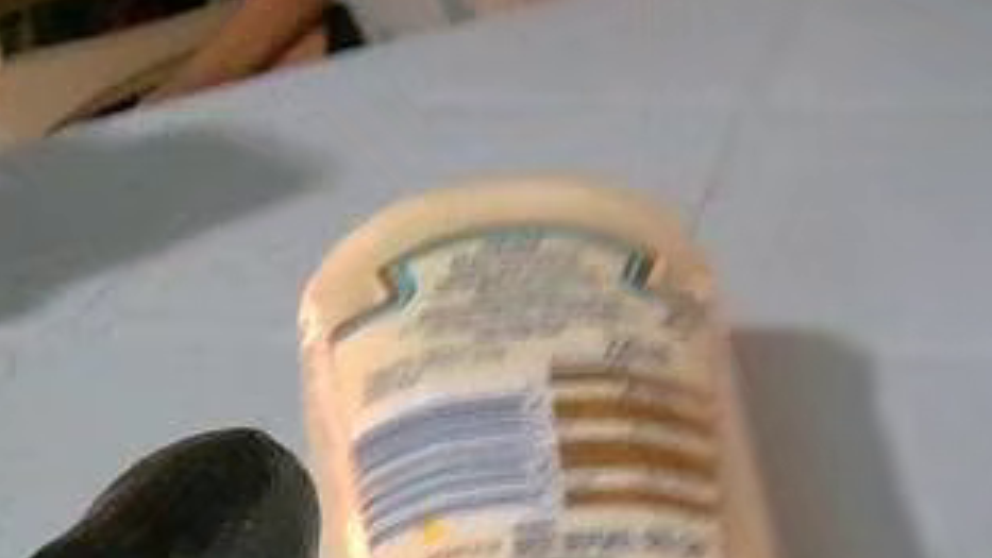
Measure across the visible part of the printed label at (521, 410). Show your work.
Physical size ≈ 4.6 cm
Edges: (352, 428), (713, 390)
Apparent size = √((713 − 352)² + (428 − 390)²) = 363 px
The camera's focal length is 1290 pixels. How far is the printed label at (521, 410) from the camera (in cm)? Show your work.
Depth = focal length × physical size / apparent size = 1290 × 4.6 / 363 = 16.3 cm
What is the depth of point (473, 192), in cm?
18.5
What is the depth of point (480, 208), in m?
0.181
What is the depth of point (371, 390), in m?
0.160
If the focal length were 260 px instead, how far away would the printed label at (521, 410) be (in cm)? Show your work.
Depth = focal length × physical size / apparent size = 260 × 4.6 / 363 = 3.3 cm
